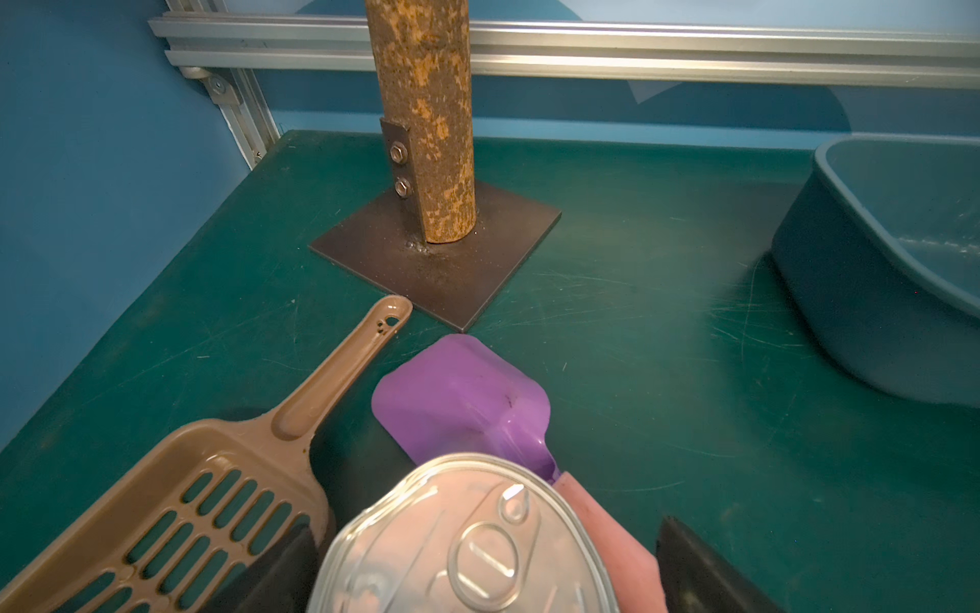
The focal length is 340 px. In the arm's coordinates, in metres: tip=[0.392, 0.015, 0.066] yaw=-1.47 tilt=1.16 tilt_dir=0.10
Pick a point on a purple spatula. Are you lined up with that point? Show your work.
Purple spatula: pixel (461, 397)
Going straight down, the gripper lands at: (482, 555)
Offset right in the image ≈ -0.011 m
Offset up in the image ≈ 0.053 m
Image right, in the arm's axes = (cos(yaw), sin(yaw)) = (cos(-1.47), sin(-1.47)) = (0.101, -0.995)
Image up, in the arm's axes = (-sin(yaw), cos(yaw)) = (0.995, 0.101)
Move = offset right · image right + offset up · image up = -0.011 · (0.101, -0.995) + 0.053 · (0.995, 0.101) = (0.052, 0.016) m
New position = tip + move = (0.392, 0.015) + (0.052, 0.016) = (0.444, 0.031) m
Length of the move = √(0.052² + 0.016²) = 0.054 m
Lined up (within 0.02 m)? 0.054 ≥ 0.02, so no
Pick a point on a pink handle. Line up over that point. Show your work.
Pink handle: pixel (610, 529)
Going straight down, the gripper lands at: (482, 555)
Offset right in the image ≈ 0.043 m
Offset up in the image ≈ 0.003 m
Image right, in the arm's axes = (cos(yaw), sin(yaw)) = (cos(-1.47), sin(-1.47)) = (0.101, -0.995)
Image up, in the arm's axes = (-sin(yaw), cos(yaw)) = (0.995, 0.101)
Move = offset right · image right + offset up · image up = 0.043 · (0.101, -0.995) + 0.003 · (0.995, 0.101) = (0.007, -0.042) m
New position = tip + move = (0.392, 0.015) + (0.007, -0.042) = (0.399, -0.027) m
Length of the move = √(0.007² + (-0.042)²) = 0.043 m
Lined up before moving (within 0.02 m)? 0.043 ≥ 0.02, so no
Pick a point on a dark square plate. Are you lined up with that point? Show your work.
Dark square plate: pixel (440, 254)
Going straight down, the gripper lands at: (482, 555)
Offset right in the image ≈ -0.031 m
Offset up in the image ≈ 0.169 m
Image right, in the arm's axes = (cos(yaw), sin(yaw)) = (cos(-1.47), sin(-1.47)) = (0.101, -0.995)
Image up, in the arm's axes = (-sin(yaw), cos(yaw)) = (0.995, 0.101)
Move = offset right · image right + offset up · image up = -0.031 · (0.101, -0.995) + 0.169 · (0.995, 0.101) = (0.165, 0.048) m
New position = tip + move = (0.392, 0.015) + (0.165, 0.048) = (0.557, 0.063) m
Length of the move = √(0.165² + 0.048²) = 0.172 m
Lined up (within 0.02 m)? 0.172 ≥ 0.02, so no
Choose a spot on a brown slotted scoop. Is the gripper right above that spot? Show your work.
Brown slotted scoop: pixel (211, 477)
Going straight down, the gripper lands at: (482, 555)
Offset right in the image ≈ -0.121 m
Offset up in the image ≈ 0.026 m
Image right, in the arm's axes = (cos(yaw), sin(yaw)) = (cos(-1.47), sin(-1.47)) = (0.101, -0.995)
Image up, in the arm's axes = (-sin(yaw), cos(yaw)) = (0.995, 0.101)
Move = offset right · image right + offset up · image up = -0.121 · (0.101, -0.995) + 0.026 · (0.995, 0.101) = (0.014, 0.123) m
New position = tip + move = (0.392, 0.015) + (0.014, 0.123) = (0.406, 0.138) m
Length of the move = √(0.014² + 0.123²) = 0.124 m
Lined up (within 0.02 m)? 0.124 ≥ 0.02, so no
